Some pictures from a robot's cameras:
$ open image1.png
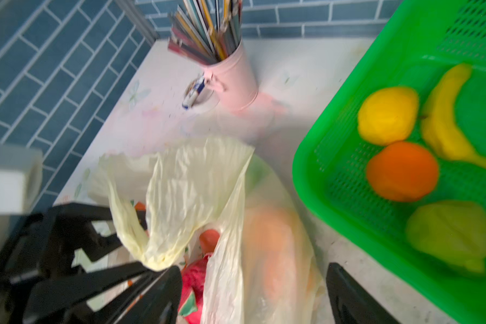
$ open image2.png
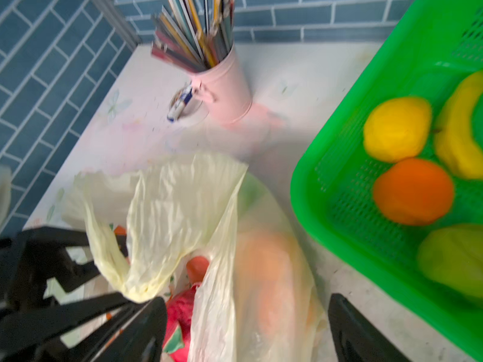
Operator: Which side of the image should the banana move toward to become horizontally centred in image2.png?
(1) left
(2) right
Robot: 1
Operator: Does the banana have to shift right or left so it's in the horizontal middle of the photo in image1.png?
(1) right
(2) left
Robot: 2
